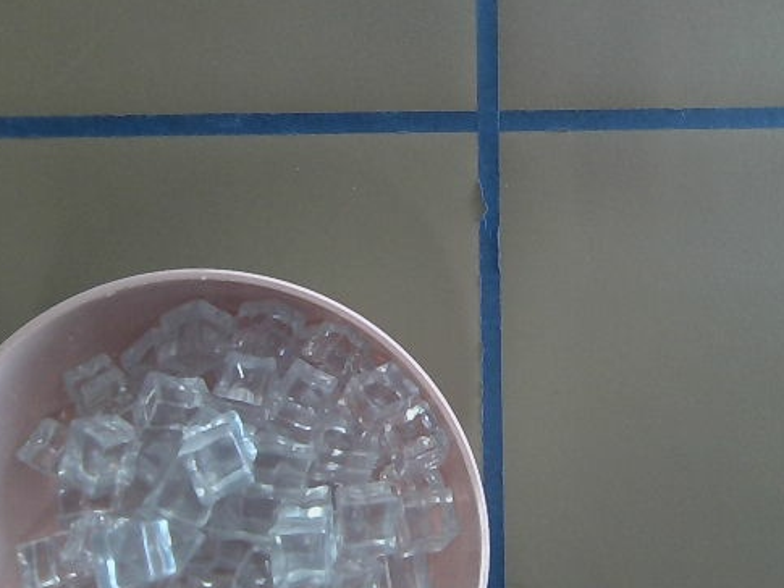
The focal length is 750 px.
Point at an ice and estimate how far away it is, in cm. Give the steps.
Pixel: (44, 449)
Endpoints: (34, 467), (57, 421)
Size in the image = √((57 - 34)² + (467 - 421)²) = 51 px
Real size ≈ 2.0 cm
Depth = focal length × real size / size in the image = 750 × 2.0 / 51 = 29.4 cm
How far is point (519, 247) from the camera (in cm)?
36.1
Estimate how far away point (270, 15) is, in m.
0.350
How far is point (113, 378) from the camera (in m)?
0.309
